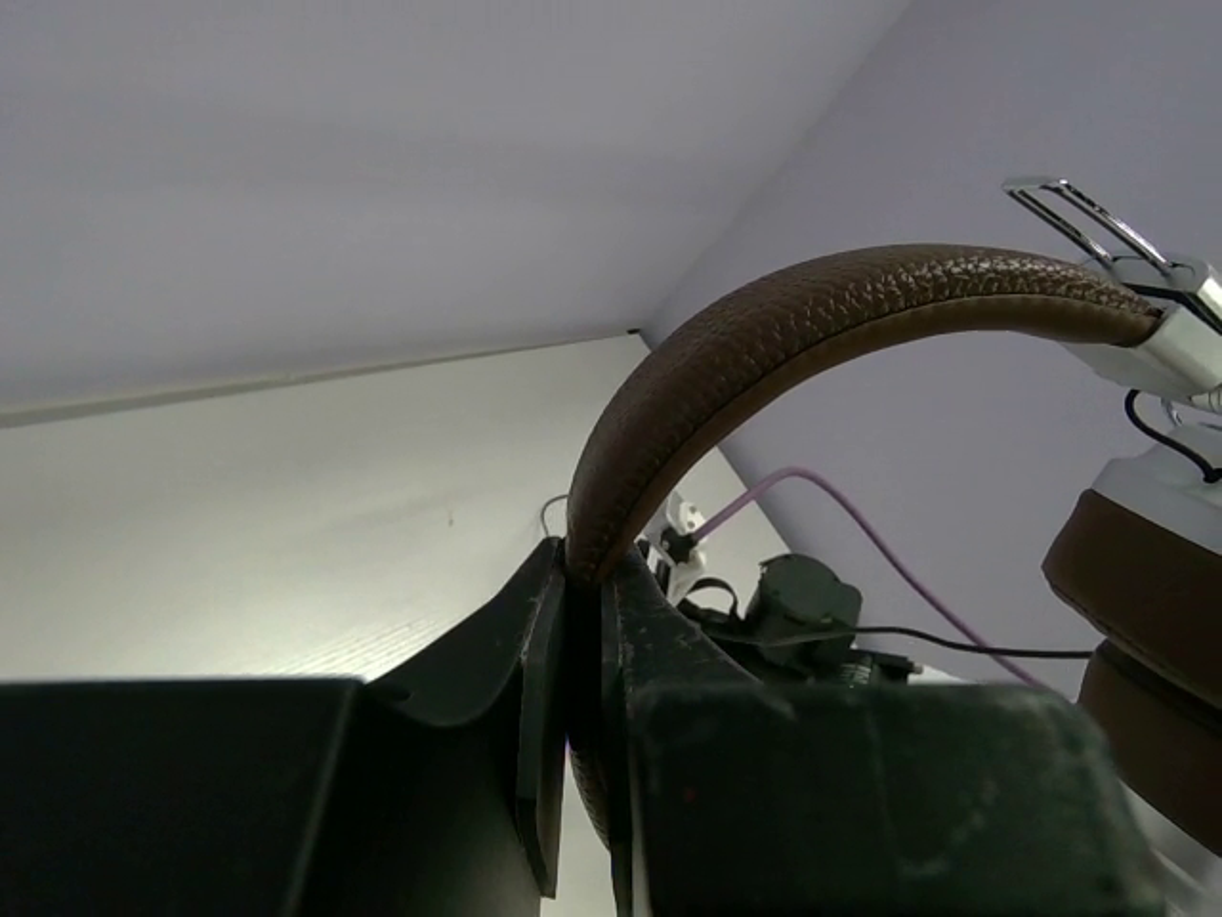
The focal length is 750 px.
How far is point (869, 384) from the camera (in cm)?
91.4
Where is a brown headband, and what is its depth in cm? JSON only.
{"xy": [821, 314], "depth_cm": 10.8}
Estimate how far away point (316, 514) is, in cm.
68.1
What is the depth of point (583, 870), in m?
0.632
